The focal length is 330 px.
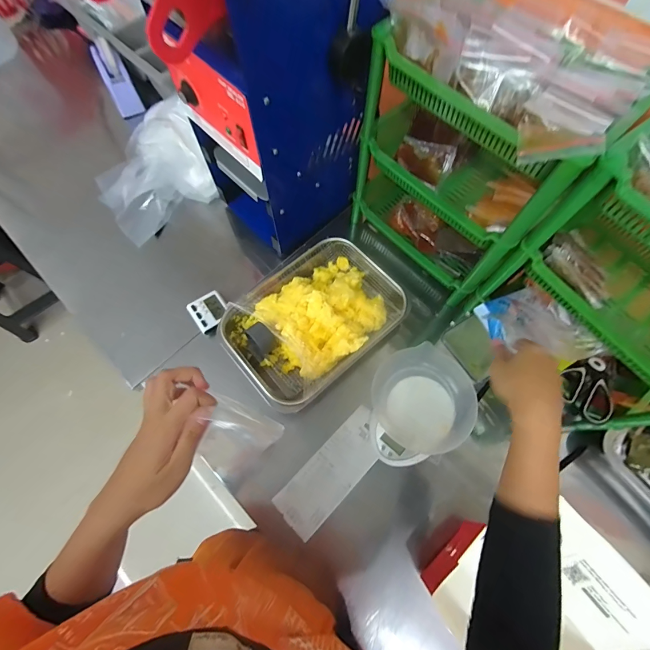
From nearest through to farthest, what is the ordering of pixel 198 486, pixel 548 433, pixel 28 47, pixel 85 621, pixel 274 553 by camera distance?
pixel 85 621 → pixel 548 433 → pixel 274 553 → pixel 198 486 → pixel 28 47

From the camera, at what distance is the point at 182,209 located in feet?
2.48

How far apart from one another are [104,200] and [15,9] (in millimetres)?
750

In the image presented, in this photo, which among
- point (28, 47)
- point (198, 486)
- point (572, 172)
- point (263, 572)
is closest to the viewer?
point (572, 172)

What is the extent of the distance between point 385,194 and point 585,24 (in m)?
0.38

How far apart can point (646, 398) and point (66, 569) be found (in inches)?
31.30

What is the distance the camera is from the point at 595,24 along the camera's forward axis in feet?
1.24

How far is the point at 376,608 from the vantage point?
0.47 metres

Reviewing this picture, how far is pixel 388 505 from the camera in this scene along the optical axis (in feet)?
1.93

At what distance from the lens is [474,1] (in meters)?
0.39

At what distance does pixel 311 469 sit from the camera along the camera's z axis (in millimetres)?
522

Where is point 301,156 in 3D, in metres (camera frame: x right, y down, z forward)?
(-0.037, -0.260, 0.503)

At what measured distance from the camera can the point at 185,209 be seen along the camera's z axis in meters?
0.75

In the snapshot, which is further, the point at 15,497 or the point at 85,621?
the point at 15,497

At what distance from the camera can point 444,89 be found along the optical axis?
1.282 ft

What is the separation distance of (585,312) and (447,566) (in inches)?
15.42

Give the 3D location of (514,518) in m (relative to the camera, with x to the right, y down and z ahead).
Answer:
(0.188, 0.193, 0.324)

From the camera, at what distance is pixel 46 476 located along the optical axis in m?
1.61

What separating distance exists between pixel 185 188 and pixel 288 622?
30.47 inches

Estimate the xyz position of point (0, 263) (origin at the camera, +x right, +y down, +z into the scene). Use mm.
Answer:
(-1274, -241, 1280)

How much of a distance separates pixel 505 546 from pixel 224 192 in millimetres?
734

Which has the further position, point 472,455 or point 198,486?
point 198,486

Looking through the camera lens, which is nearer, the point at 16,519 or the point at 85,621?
the point at 85,621
